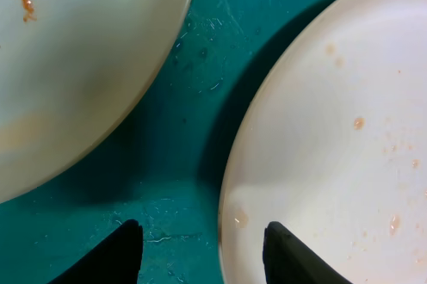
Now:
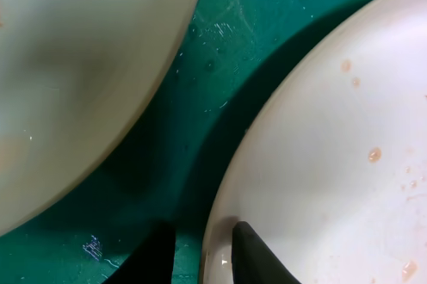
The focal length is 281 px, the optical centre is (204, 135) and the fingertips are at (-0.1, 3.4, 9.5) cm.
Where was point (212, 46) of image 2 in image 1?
[204, 36]
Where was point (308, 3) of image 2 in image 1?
[285, 0]
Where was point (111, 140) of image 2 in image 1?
[122, 113]
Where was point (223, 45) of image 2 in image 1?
[214, 35]
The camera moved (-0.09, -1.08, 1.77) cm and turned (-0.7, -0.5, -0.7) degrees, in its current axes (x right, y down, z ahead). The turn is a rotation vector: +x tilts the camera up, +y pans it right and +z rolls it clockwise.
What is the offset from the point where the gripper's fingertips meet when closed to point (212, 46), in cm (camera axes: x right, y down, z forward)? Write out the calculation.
In image 1: (204, 36)
Lens distortion: small
Without the rotation = (204, 36) rotated by (0.7, 0.5, 0.7) degrees = (208, 32)
Shift in y = 32 − 46 = -14 px
Pixels from centre = 32 − 135 = -103 px
Depth = (focal length × move down − pixels from centre × move ahead) ÷ shift = (281 × (-1.08) − (-103) × 1.77) ÷ (-14) = (-303.48 − (-182.31)) ÷ (-14) = -121.17 ÷ (-14) = 8.7 cm
Right of the camera = (x − centre x) × depth ÷ focal length = (212 − 204) × 8.7 ÷ 281 = 0.2 cm
Down from the camera = (y − centre y) × depth ÷ focal length = (46 − 135) × 8.7 ÷ 281 = -2.8 cm
Offset = (right, down, depth) − fingertips = (0.2, -2.8, 8.7) − (-0.1, 3.4, 9.5) = (0.3, -6.2, -0.8) cm
Between the fingers? no
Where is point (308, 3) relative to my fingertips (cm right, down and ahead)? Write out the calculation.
In image 1: (285, 0)
Lens distortion: small
Without the rotation = (285, 0) rotated by (0.7, 0.5, 0.7) degrees = (290, -4)
Shift in x = 290 − 308 = -18 px
Pixels from centre = 290 − 204 = 86 px
Depth = (focal length × move right − pixels from centre × move ahead) ÷ shift = (281 × (-0.09) − 86 × 1.77) ÷ (-18) = (-25.29 − 152.22) ÷ (-18) = -177.51 ÷ (-18) = 9.9 cm
Right of the camera = (x − centre x) × depth ÷ focal length = (308 − 204) × 9.9 ÷ 281 = 3.7 cm
Down from the camera = (y − centre y) × depth ÷ focal length = (3 − 135) × 9.9 ÷ 281 = -4.7 cm
Offset = (right, down, depth) − fingertips = (3.7, -4.7, 9.9) − (-0.1, 3.4, 9.5) = (3.8, -8.1, 0.4) cm
Between the fingers? no
